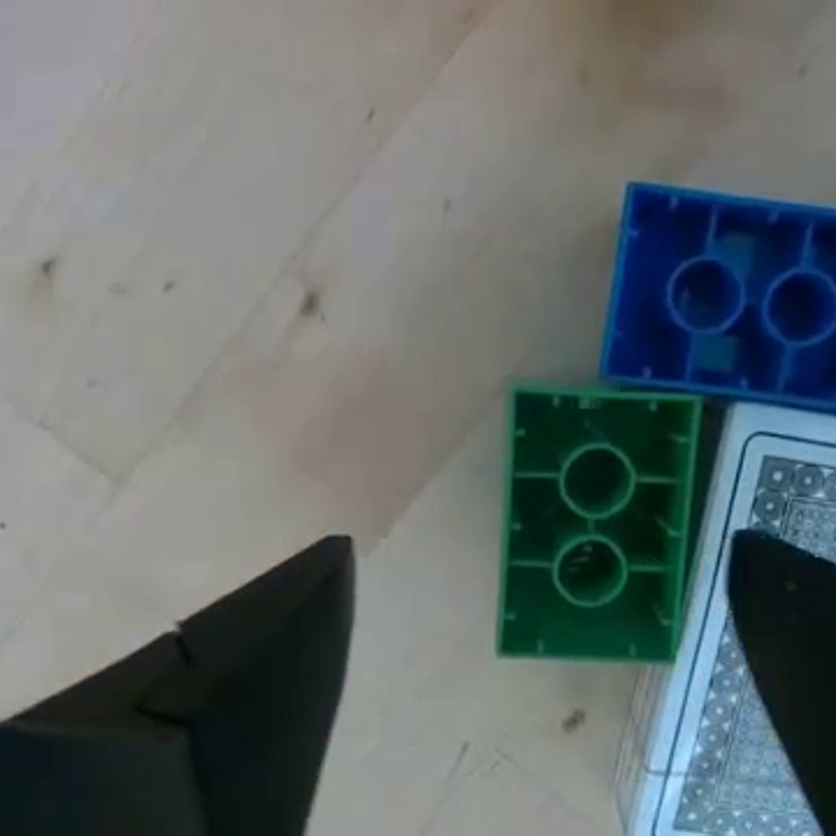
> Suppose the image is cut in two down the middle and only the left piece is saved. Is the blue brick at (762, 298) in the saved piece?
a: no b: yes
a
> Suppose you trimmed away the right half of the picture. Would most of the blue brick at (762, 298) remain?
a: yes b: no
b
